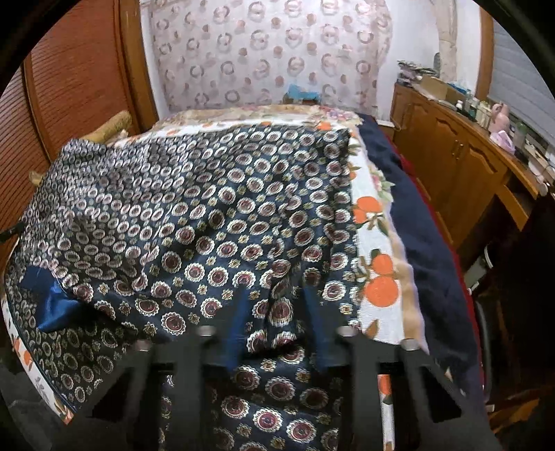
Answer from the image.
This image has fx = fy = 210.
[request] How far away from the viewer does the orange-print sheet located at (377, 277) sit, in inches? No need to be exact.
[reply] 6in
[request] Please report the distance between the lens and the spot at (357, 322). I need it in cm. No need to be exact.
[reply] 13cm
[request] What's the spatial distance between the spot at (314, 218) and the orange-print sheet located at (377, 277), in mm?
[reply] 76mm
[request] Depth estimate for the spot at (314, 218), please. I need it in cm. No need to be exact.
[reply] 19cm
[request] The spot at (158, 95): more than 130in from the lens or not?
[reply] no
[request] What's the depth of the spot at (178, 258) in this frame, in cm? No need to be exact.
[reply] 18cm
